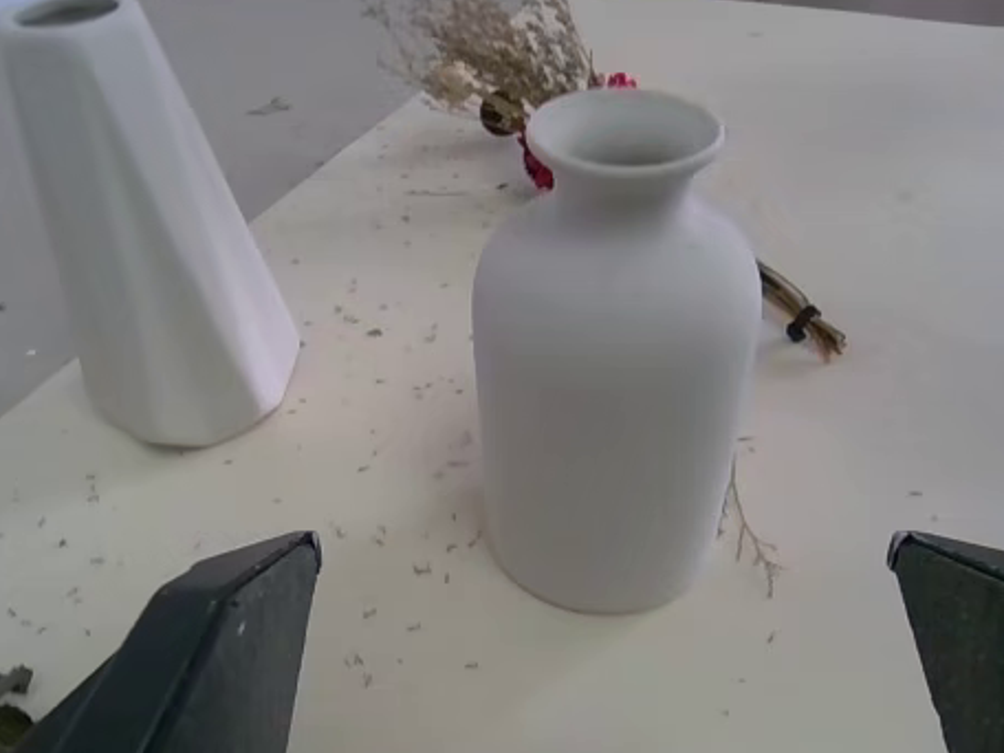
Calculate the distance from the tall tapered vase seen at (144,212) to the shorter round-shouldered vase seen at (610,353). (in mm)
159
Need the shorter round-shouldered vase seen at (610,353)'s length. (in mm)
142
For my lab report, what is the width of the shorter round-shouldered vase seen at (610,353) (mm)?
70
How far into the scene is the shorter round-shouldered vase seen at (610,353), counting from the camera (mm)?
203
Depth to the tall tapered vase seen at (144,212), please. (in mm)
265
